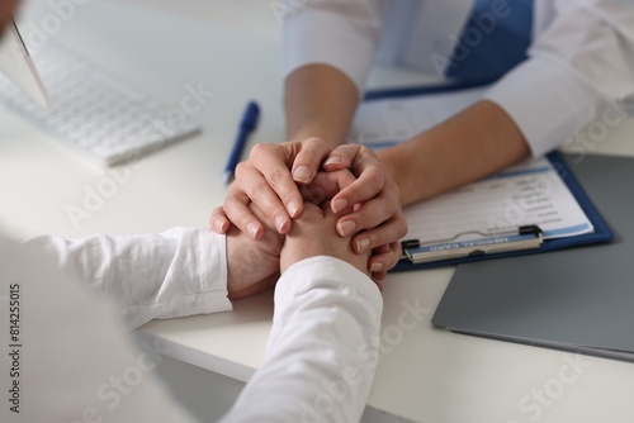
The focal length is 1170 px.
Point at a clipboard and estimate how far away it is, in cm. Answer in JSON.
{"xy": [506, 238], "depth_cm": 104.6}
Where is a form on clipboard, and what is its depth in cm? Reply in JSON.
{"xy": [485, 202], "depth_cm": 111.4}
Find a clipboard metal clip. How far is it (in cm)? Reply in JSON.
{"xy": [473, 245], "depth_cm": 103.9}
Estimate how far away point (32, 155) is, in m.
1.19
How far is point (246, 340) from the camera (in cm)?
95.8
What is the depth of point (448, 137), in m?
1.18
